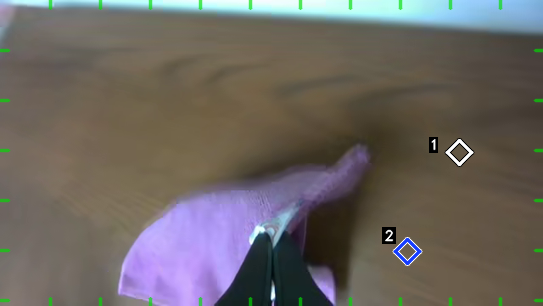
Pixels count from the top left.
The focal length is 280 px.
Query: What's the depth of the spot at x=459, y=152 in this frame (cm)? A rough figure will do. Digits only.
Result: 27
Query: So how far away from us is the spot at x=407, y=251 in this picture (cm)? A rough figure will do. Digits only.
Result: 27
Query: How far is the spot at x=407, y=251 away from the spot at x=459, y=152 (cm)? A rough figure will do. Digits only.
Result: 11
